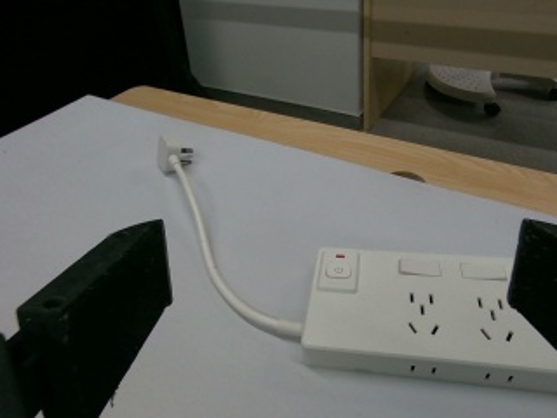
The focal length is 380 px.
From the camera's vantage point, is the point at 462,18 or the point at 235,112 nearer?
the point at 235,112

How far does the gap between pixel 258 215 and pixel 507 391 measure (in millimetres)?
246

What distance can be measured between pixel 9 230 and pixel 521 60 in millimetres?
1440

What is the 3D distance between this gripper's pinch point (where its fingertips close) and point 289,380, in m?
0.172

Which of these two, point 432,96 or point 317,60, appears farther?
point 432,96

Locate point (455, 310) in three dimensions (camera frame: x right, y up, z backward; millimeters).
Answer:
(116, -67, -240)

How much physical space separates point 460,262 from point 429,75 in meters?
1.823

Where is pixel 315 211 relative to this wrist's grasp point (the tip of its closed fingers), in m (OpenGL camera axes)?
(0.021, 0.004, -0.257)

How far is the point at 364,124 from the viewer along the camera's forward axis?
1602 mm

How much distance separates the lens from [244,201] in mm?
395

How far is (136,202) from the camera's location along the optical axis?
0.418 m

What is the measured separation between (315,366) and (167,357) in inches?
4.12

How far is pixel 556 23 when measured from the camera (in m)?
1.096

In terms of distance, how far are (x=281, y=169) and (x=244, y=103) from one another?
1.494 metres

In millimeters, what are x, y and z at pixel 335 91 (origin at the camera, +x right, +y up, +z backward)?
(241, 496, -1582)

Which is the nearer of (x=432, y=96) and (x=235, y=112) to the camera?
(x=235, y=112)

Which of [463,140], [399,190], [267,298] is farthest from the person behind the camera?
[463,140]

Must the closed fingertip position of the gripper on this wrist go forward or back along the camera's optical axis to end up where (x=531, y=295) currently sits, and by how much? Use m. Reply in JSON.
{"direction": "back", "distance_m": 0.027}

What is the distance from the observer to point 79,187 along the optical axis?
0.457 m

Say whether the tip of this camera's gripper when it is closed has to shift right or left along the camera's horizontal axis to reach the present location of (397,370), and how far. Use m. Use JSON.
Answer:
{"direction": "right", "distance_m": 0.059}

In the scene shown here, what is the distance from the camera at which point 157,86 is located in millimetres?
1541

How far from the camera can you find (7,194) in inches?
18.32

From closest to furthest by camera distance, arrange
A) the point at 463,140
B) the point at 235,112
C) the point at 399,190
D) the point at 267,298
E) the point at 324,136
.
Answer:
the point at 267,298, the point at 399,190, the point at 324,136, the point at 235,112, the point at 463,140

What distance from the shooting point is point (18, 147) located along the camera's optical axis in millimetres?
555

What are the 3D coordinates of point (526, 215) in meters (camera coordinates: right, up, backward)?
(0.225, -0.006, -0.328)

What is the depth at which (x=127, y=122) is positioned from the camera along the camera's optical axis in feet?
1.880

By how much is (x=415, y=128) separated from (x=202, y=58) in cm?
104.7
